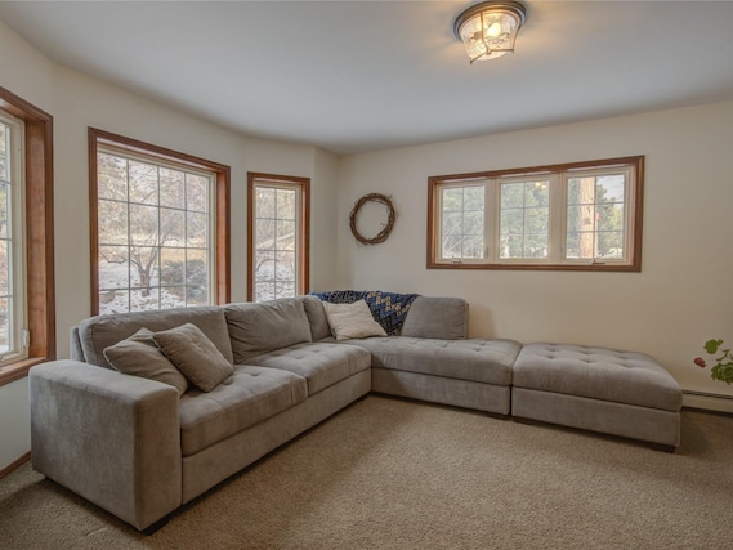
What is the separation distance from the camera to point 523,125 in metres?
3.52

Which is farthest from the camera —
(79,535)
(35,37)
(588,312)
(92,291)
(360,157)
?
(360,157)

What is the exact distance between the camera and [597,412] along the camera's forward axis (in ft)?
8.45

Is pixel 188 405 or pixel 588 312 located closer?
pixel 188 405

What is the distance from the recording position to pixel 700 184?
3082mm

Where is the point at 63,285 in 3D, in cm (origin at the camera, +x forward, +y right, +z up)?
(236, -192, -6)

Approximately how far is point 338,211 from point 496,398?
2687mm

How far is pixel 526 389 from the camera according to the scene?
280 cm

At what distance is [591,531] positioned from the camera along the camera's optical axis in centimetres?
169

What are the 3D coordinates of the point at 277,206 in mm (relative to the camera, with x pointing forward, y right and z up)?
(4075, -956, 730)

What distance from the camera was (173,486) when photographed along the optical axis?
1.64 metres

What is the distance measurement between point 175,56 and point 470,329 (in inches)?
129

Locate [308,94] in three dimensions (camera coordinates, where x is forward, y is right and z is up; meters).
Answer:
(2.81, -0.43, 1.33)

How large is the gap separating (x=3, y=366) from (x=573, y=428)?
3.57 metres

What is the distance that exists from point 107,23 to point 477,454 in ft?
10.3

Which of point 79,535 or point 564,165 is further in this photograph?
point 564,165

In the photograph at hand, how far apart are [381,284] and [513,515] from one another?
2778mm

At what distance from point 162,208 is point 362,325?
2.01 metres

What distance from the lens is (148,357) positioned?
1.92m

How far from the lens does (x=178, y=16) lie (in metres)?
1.87

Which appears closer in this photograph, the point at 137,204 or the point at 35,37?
the point at 35,37

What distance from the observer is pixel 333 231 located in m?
4.48

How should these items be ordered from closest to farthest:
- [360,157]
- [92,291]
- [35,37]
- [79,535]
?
[79,535]
[35,37]
[92,291]
[360,157]
